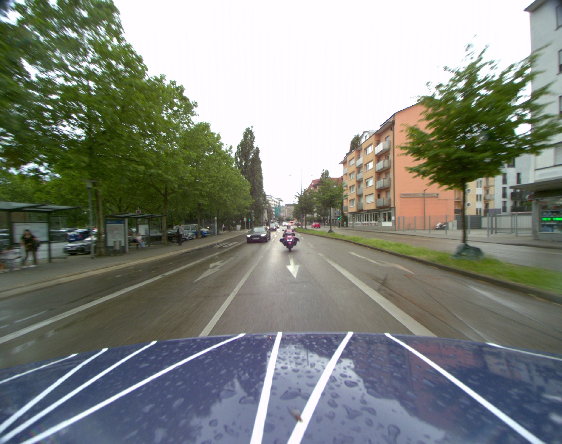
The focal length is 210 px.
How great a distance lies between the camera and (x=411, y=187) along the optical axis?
31444mm

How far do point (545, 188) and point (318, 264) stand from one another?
17387 millimetres

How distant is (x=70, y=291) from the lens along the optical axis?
615 centimetres

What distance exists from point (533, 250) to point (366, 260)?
10.5m

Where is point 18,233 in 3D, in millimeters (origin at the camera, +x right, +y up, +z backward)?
(-11798, -544, -9355)

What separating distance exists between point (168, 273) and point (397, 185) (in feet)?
107

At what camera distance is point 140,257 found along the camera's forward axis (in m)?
12.1

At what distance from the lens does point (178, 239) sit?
725 inches

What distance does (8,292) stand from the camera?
557 cm

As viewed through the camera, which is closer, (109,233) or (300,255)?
(300,255)

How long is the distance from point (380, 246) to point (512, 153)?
6.54 m

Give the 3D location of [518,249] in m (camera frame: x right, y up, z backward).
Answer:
(13.79, -1.59, -12.14)

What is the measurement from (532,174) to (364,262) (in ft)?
54.8

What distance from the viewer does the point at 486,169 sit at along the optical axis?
20.0ft

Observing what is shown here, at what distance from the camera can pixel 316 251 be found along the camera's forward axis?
1223 cm

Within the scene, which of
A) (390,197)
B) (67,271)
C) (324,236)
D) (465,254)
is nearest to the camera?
(465,254)

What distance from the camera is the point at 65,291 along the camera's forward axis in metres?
6.10

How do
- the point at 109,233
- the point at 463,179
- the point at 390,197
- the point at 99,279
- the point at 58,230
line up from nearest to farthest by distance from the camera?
the point at 463,179 → the point at 99,279 → the point at 58,230 → the point at 109,233 → the point at 390,197

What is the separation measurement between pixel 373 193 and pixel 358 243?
24985 mm

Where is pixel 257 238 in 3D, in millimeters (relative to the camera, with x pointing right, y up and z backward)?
(-2065, -1469, -18766)

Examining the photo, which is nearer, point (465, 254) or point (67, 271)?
point (465, 254)

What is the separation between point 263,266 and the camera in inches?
340
